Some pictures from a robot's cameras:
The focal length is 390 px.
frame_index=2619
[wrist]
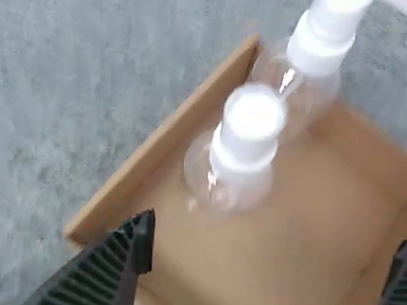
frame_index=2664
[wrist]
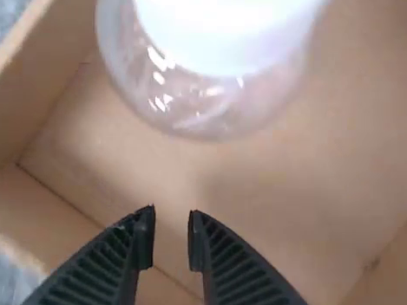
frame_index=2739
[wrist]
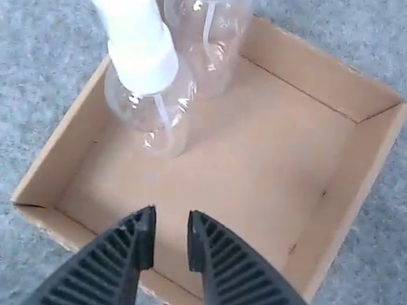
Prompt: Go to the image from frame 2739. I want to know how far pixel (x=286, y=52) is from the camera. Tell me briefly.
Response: 24.7 centimeters, roughly.

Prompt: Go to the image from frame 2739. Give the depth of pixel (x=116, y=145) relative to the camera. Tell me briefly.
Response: Somewhere near 26.0 centimeters.

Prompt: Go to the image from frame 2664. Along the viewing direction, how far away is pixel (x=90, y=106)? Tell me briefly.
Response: About 16.4 centimeters.

